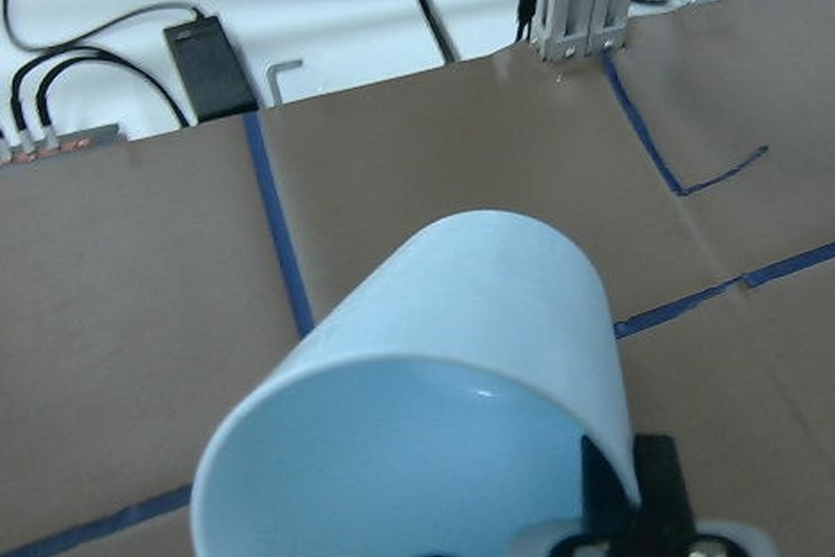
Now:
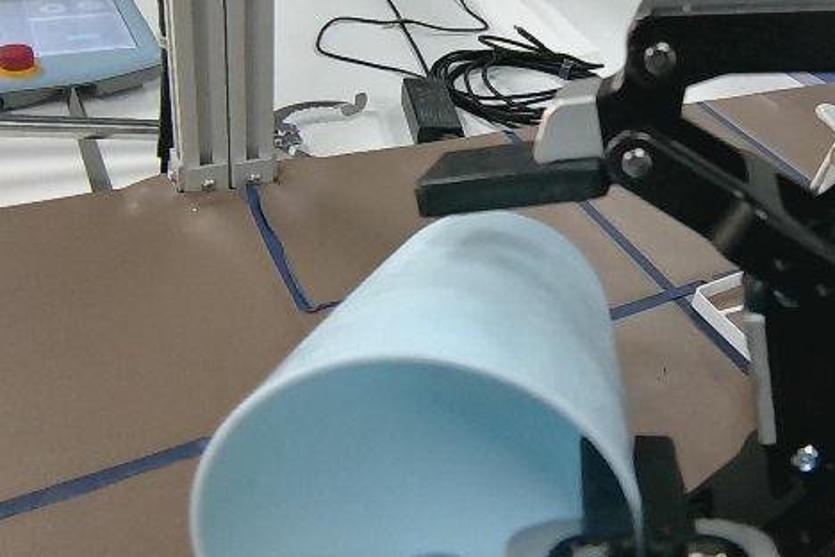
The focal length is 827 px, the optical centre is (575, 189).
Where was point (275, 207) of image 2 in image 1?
[630, 77]
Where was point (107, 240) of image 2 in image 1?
[492, 113]
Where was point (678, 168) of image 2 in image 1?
moved
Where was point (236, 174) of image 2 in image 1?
[594, 41]
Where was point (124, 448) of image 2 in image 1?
hidden
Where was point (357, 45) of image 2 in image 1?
out of view
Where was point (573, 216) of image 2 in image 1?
out of view
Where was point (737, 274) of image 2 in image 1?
out of view
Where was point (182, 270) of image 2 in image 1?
[563, 147]
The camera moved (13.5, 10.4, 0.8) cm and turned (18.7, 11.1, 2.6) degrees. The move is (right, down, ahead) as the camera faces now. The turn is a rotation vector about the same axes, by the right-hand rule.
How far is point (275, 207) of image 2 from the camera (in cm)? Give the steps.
In image 1: (630, 77)
Lens distortion: small
Without the rotation = (630, 77) rotated by (-18.7, -11.1, -2.6) degrees = (469, 352)
Parallax in x = 469 − 275 = 194 px
Pixels from centre = 469 − 575 = -106 px
Depth = (focal length × move right − pixels from centre × move ahead) / parallax = (827 × 13.5 − (-106) × 0.8) / 194 = (11164.5 − (-84.8)) / 194 = 11249.3 / 194 = 58.0 cm
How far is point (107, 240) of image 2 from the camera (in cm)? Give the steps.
In image 1: (492, 113)
Lens distortion: small
Without the rotation = (492, 113) rotated by (-18.7, -11.1, -2.6) degrees = (322, 398)
Parallax in x = 322 − 107 = 215 px
Pixels from centre = 322 − 575 = -253 px
Depth = (focal length × move right − pixels from centre × move ahead) / parallax = (827 × 13.5 − (-253) × 0.8) / 215 = (11164.5 − (-202.4)) / 215 = 11366.9 / 215 = 52.9 cm
